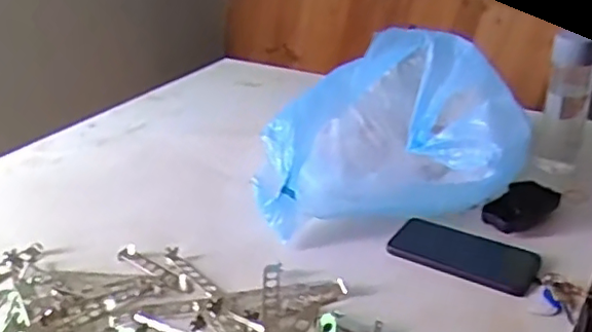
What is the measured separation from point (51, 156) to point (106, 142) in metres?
0.090

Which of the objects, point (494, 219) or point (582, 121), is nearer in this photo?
point (494, 219)

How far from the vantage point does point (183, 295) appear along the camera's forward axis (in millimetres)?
688

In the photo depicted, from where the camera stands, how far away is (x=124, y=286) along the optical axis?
2.280 feet

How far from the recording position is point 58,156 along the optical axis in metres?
1.014

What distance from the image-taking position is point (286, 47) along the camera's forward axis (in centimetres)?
191.9

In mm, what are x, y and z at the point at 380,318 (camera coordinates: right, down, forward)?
(85, 153, 629)

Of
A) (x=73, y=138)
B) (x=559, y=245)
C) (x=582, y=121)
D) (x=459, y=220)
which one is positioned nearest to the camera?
(x=559, y=245)

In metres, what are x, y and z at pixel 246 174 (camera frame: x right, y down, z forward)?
(-0.076, 0.012, 0.945)

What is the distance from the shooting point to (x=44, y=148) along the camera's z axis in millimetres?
994

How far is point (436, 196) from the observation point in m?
0.755

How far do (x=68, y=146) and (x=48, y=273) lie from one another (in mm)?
363

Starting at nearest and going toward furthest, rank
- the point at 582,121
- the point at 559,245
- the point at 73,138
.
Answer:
the point at 559,245
the point at 582,121
the point at 73,138

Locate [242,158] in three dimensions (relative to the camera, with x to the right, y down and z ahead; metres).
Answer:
(-0.082, -0.011, 0.946)

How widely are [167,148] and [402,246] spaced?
45.2 cm

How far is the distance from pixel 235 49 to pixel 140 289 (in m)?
1.613

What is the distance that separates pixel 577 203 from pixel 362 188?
26.9cm

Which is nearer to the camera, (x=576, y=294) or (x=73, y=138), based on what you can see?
(x=576, y=294)

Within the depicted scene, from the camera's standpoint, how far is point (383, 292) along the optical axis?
0.671m

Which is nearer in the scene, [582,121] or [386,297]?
[386,297]

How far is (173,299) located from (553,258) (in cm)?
42.9

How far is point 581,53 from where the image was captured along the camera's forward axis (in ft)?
2.441

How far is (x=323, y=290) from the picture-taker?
0.675m
